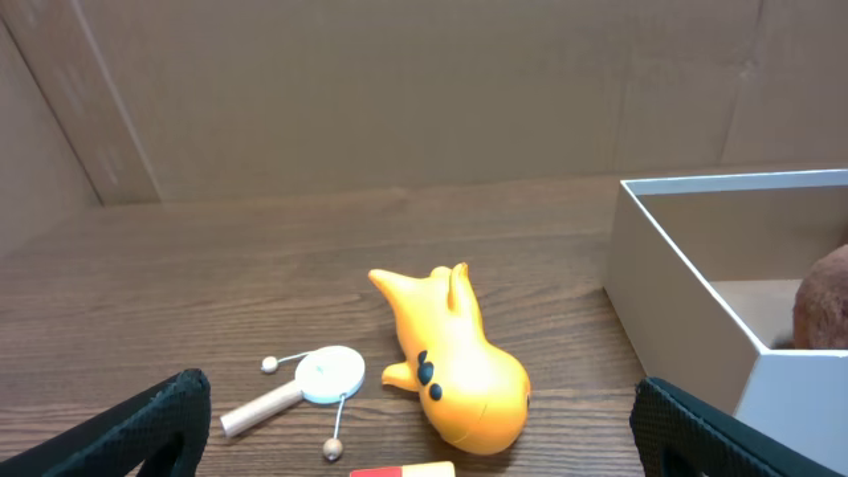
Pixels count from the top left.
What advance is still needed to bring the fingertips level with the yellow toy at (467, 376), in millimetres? Something like 108 millimetres.
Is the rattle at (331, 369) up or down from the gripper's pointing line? In the tool frame, pointing straight at the rattle at (331, 369) requires the gripper to move down.
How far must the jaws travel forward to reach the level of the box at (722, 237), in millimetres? Around 245 millimetres forward.
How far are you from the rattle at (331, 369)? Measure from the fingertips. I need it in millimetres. Estimated at 235 millimetres.
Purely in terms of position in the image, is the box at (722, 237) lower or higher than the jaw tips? The box at (722, 237) is higher in the image.
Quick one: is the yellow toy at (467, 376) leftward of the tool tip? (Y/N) N
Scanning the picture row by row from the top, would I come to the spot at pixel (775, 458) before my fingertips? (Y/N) N.
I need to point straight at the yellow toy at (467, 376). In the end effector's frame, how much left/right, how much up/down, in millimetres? The gripper should go 23 millimetres right and 99 millimetres down.
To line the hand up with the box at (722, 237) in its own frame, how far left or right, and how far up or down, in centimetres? The sideways and vertical offset from the gripper's axis to the box at (722, 237) is 24.4 centimetres right and 8.0 centimetres down.
